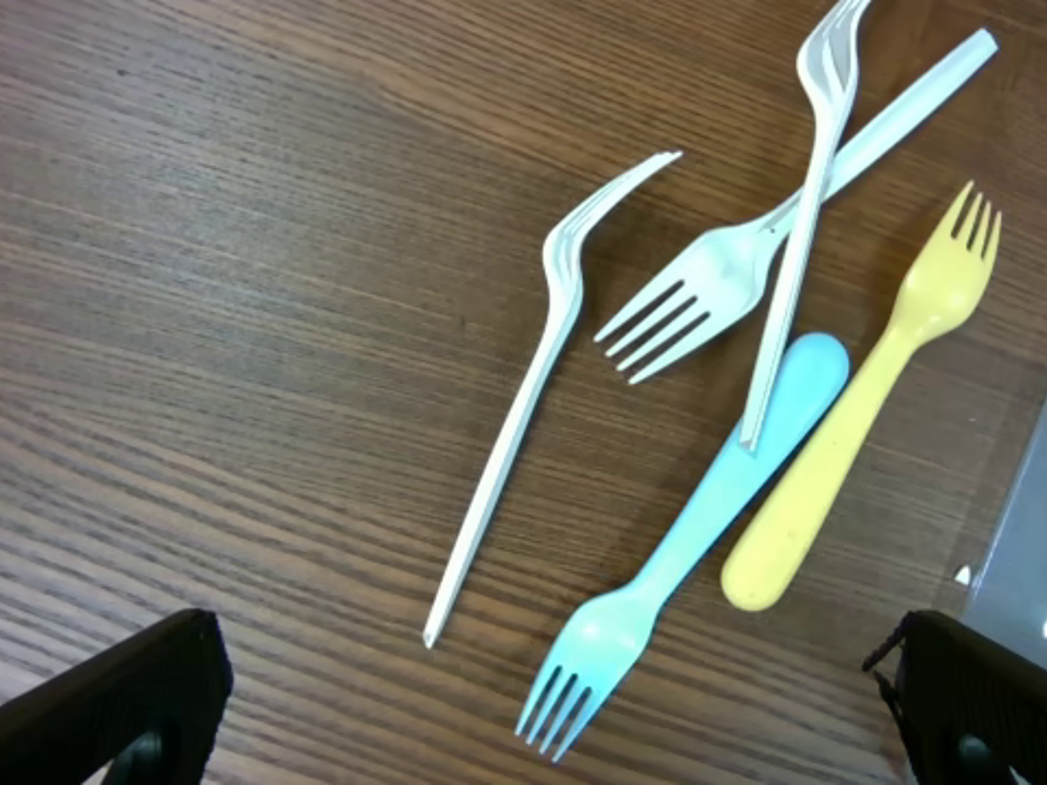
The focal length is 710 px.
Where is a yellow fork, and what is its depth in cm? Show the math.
Pixel: (860, 404)
Opposite edges: (739, 607), (992, 209)
Span in pixels = sqrt((992 - 739)^2 + (607 - 209)^2) = 472 px
True span: about 15.7 cm
Depth = focal length * true span / span in pixels = 710 * 15.7 / 472 = 23.6 cm
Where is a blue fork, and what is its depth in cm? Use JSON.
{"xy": [686, 548], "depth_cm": 22.2}
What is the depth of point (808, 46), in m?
0.227
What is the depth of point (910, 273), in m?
0.226
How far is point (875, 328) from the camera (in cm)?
23.4
